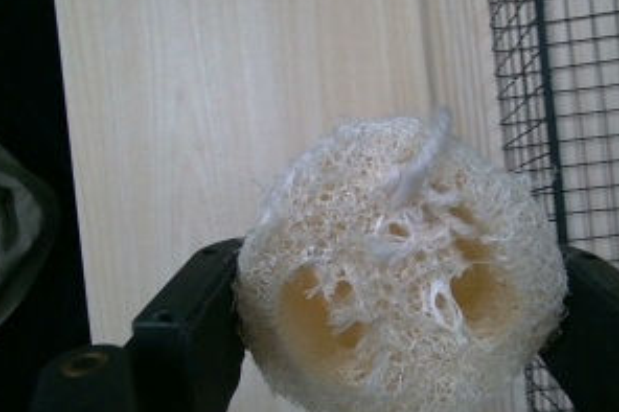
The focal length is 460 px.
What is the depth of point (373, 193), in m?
0.065
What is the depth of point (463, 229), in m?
0.067
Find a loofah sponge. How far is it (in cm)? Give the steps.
Location: (400, 281)
Endpoints: (294, 401), (492, 166)
Size in the image = sqrt((492 - 294)**2 + (401 - 166)**2) = 307 px
Real size ~ 4.9 cm
Depth = focal length * real size / size in the image = 460 * 4.9 / 307 = 7.3 cm
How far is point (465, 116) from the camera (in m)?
0.245
